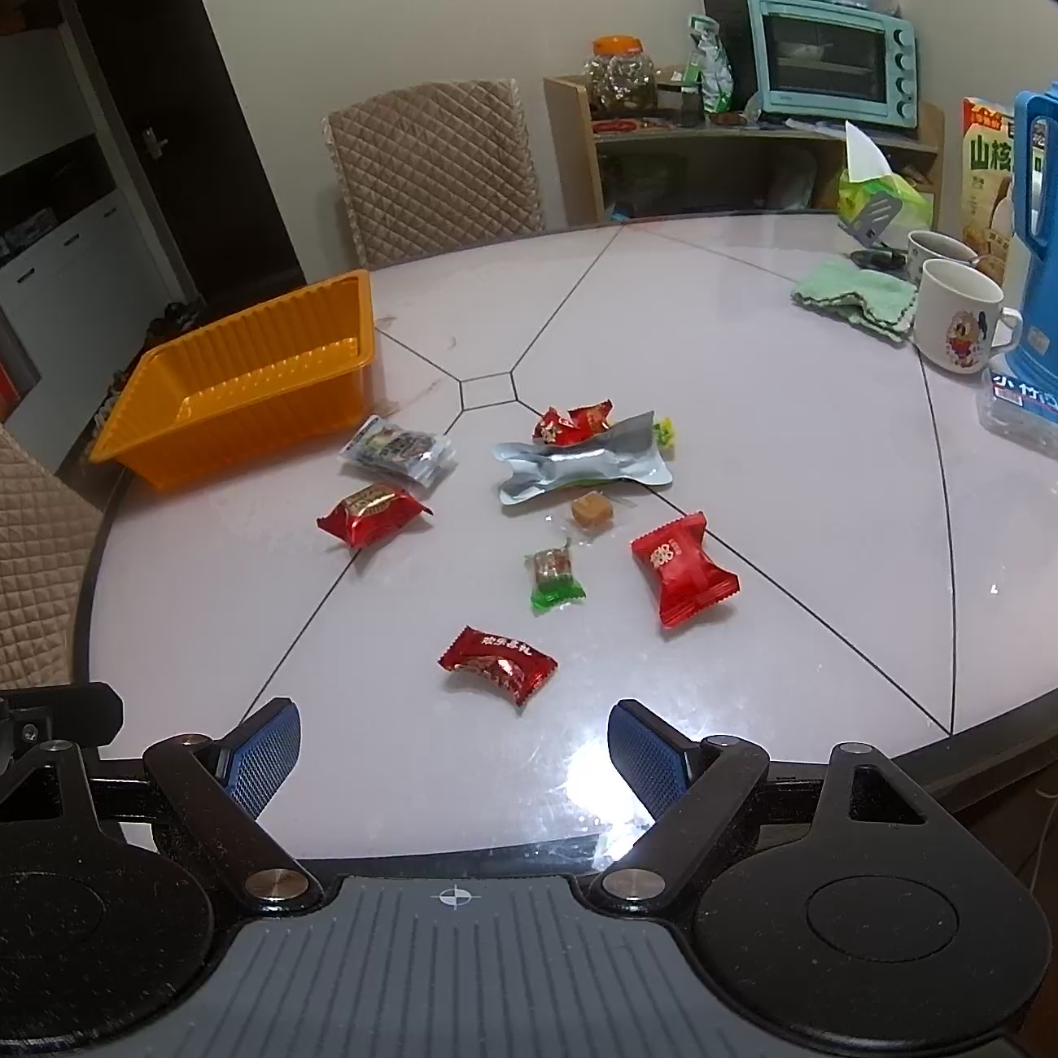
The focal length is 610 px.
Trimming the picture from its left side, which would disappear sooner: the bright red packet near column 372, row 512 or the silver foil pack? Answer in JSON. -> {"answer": "the bright red packet"}
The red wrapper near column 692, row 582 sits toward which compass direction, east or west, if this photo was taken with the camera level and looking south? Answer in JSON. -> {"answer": "west"}
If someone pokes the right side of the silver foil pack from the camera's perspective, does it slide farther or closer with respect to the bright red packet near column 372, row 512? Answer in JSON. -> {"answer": "closer"}
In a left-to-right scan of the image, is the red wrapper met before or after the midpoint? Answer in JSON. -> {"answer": "after"}
